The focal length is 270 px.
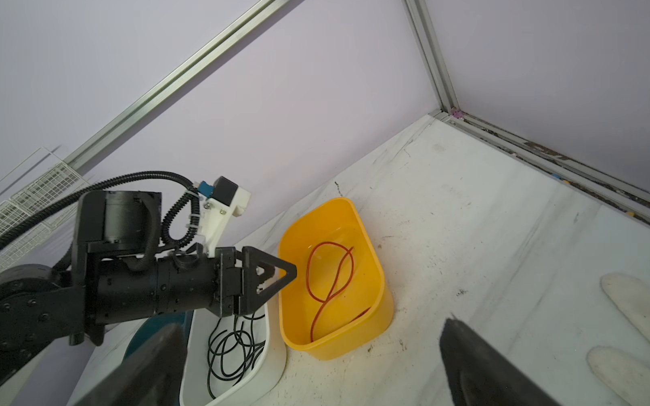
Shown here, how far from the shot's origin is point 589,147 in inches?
16.26

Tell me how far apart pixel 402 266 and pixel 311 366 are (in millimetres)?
191

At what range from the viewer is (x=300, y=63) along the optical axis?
579 millimetres

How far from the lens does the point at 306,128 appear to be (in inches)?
25.87

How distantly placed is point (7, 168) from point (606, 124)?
1.08 metres

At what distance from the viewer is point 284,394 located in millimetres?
399

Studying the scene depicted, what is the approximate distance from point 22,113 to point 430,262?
823mm

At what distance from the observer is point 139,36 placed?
489 millimetres

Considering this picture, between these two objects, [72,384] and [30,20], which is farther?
[72,384]

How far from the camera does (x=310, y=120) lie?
0.65 m

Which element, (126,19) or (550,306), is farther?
(126,19)

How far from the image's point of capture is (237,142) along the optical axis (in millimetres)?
638

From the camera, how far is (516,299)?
332 mm

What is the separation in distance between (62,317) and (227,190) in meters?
0.17

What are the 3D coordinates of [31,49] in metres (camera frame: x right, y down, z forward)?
(-0.557, -0.274, 0.464)

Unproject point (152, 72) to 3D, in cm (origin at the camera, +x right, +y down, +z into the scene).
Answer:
(-35.8, -25.4, 52.5)

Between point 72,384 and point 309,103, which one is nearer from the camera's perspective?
point 309,103
